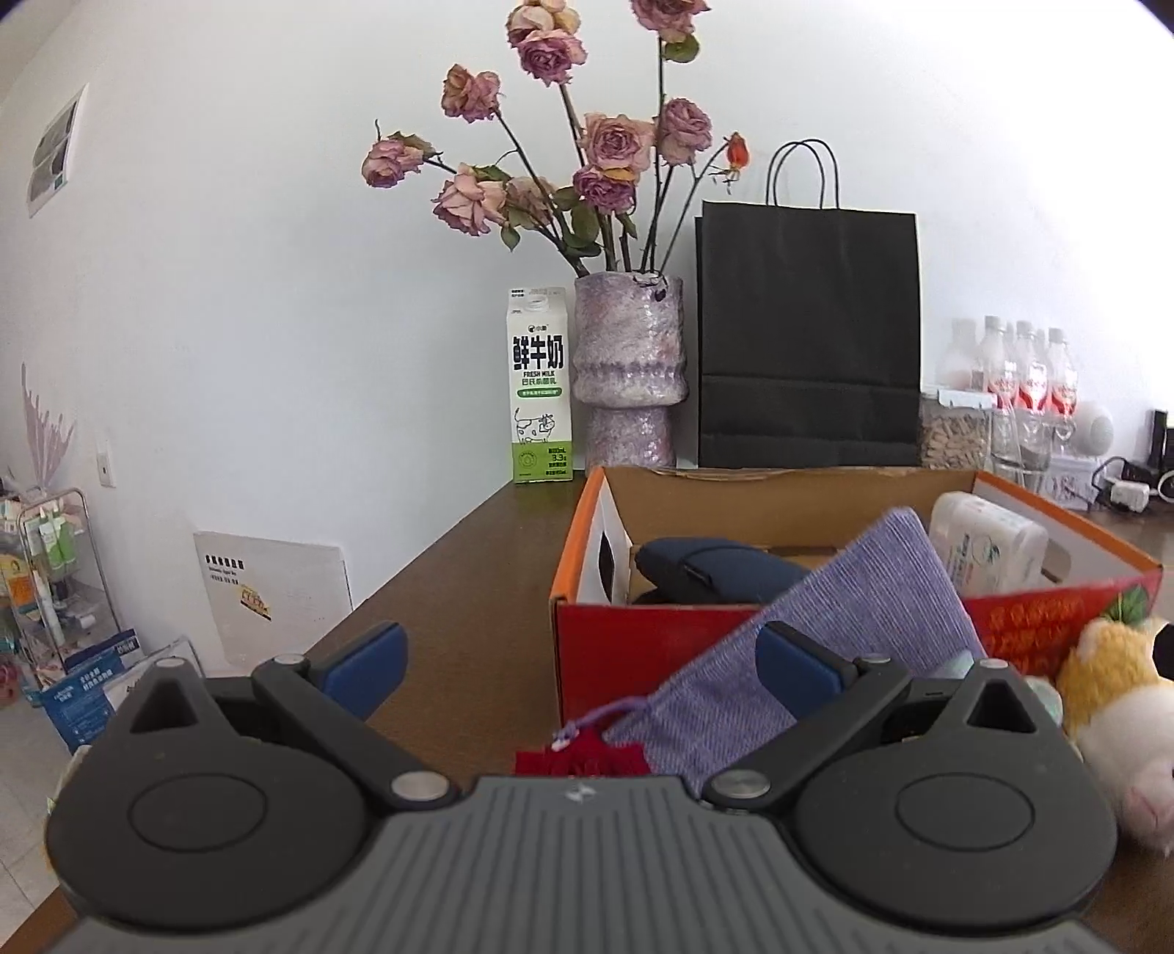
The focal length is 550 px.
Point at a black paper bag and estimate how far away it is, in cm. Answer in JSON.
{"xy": [807, 338], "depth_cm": 55.0}
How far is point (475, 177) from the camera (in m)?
0.468
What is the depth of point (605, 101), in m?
0.608
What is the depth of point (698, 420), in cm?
65.0
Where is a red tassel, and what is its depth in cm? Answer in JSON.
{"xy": [579, 759], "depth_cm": 16.4}
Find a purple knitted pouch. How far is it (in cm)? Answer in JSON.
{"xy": [829, 624], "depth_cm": 17.2}
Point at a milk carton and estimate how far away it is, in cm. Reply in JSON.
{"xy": [539, 386], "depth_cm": 63.3}
